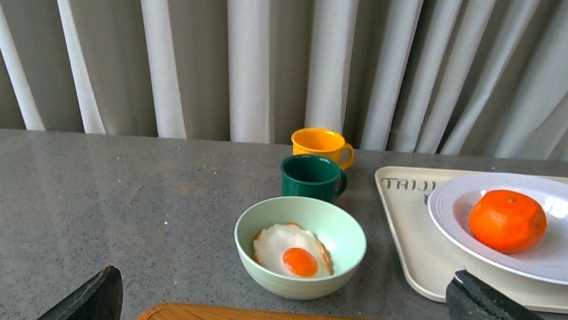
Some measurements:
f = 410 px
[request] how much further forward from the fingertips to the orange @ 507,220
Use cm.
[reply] 27.6
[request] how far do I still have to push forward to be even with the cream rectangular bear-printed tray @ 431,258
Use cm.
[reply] 27.8
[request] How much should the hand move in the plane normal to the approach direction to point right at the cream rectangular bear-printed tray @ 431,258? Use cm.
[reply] right by 20.1, down by 21.7
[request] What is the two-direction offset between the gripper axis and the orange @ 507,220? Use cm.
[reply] right by 27.0, down by 16.6
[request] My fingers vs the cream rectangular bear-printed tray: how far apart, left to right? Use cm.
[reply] right by 20.1
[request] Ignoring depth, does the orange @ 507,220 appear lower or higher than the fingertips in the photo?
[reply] higher
